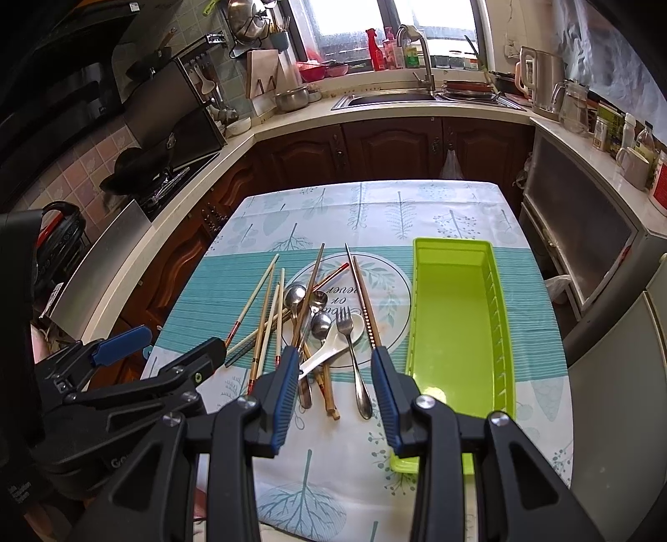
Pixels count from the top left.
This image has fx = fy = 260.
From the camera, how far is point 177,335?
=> About 39.4 cm.
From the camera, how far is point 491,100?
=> About 69.4 cm.
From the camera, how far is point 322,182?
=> About 98.3 cm.
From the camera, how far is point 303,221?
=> About 52.0 cm.
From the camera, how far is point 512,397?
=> About 18.8 cm.
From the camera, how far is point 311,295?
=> About 36.9 cm.
